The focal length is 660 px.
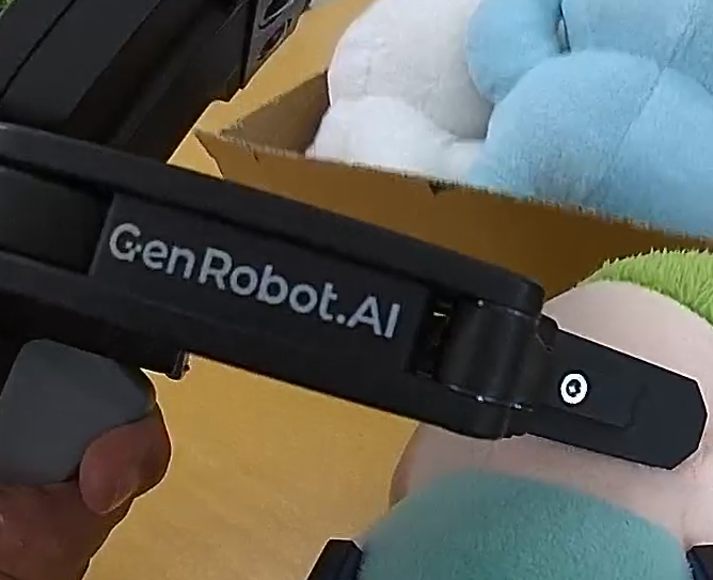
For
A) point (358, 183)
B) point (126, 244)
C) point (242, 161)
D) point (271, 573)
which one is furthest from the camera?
point (242, 161)

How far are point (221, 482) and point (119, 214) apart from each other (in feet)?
0.756

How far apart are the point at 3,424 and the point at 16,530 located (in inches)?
0.80

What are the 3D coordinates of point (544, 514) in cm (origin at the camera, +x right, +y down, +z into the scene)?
(3.0, 3.6, 9.9)

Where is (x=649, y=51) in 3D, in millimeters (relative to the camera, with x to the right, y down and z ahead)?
(117, -104, 244)

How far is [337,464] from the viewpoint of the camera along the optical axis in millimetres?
269

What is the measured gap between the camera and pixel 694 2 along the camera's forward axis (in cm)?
23.1

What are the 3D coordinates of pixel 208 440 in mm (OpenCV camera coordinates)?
(-72, 69, 303)

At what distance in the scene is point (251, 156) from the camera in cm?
33.5

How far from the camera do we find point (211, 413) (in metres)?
0.318

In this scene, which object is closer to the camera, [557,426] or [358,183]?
[557,426]

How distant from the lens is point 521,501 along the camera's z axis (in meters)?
0.103

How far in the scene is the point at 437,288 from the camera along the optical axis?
0.247ft

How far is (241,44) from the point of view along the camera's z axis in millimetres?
128

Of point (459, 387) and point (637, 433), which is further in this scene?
point (637, 433)

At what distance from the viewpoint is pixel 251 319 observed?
0.073 m

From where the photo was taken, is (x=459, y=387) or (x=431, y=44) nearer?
(x=459, y=387)

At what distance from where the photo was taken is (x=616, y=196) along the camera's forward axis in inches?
9.44

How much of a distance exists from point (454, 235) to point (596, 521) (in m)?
0.186

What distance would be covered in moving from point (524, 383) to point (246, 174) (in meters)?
0.299

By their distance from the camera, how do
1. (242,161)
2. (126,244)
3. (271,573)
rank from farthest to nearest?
(242,161) > (271,573) > (126,244)

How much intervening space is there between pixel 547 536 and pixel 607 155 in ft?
0.605
